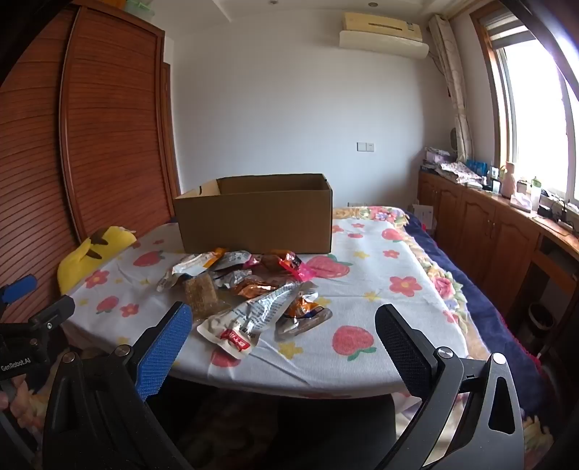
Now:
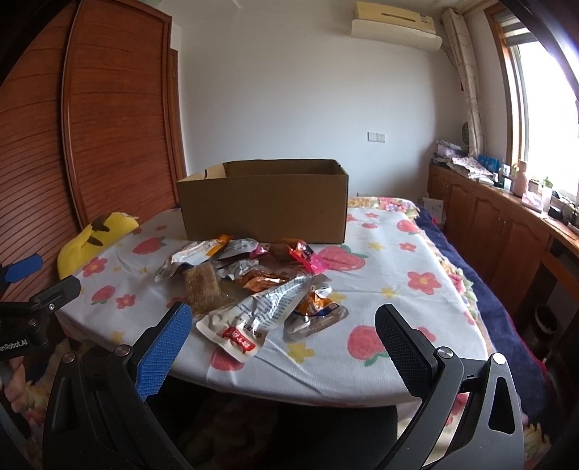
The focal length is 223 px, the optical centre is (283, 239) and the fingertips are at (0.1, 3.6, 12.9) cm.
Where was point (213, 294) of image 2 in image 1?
[211, 301]
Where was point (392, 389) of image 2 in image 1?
[373, 380]
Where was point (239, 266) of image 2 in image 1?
[233, 276]
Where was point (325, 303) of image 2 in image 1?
[311, 306]
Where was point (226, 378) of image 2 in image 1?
[225, 374]
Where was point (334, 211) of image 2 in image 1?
[321, 224]
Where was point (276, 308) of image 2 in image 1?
[268, 312]
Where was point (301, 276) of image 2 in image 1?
[290, 283]
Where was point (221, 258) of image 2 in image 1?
[217, 269]
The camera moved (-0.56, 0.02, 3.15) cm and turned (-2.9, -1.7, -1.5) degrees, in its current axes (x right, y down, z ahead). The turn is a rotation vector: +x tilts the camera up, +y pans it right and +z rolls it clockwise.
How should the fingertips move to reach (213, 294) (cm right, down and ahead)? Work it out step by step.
In image 1: (211, 301)
Lens distortion: small
With the camera's turn undone = (211, 301) rotated by (2.9, 1.7, 1.5) degrees = (218, 287)
Shift in y = 287 - 294 = -7 px, too small to triangulate
Depth by eye ~ 24.4 cm
Right of the camera ~ -8.2 cm
Down from the camera ~ 6.4 cm
From the fingertips = (right, down, depth) - fingertips = (-8.2, 6.4, 24.4) - (0.1, 3.6, 12.9) = (-8.3, 2.8, 11.5) cm
Between the fingers? no
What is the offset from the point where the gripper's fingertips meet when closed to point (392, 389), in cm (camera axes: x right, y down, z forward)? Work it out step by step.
In image 1: (373, 380)
Lens distortion: too large to triangulate
Depth by eye ~ 14.4 cm
Right of the camera ~ 9.4 cm
Down from the camera ~ 13.0 cm
From the fingertips = (right, down, depth) - fingertips = (9.4, 13.0, 14.4) - (0.1, 3.6, 12.9) = (9.3, 9.4, 1.5) cm
Between the fingers? no
